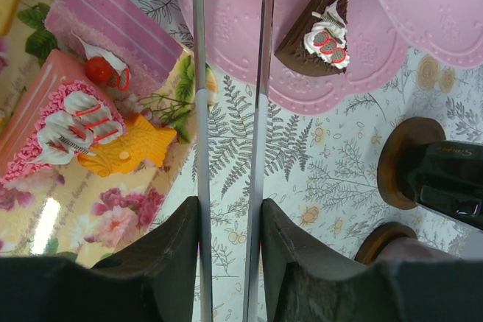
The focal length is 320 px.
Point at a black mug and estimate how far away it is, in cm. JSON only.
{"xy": [473, 181], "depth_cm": 27.3}
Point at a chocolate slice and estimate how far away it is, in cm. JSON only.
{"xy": [305, 63], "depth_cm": 23.7}
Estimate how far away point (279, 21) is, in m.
0.247
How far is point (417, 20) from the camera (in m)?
0.154
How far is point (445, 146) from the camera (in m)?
0.313
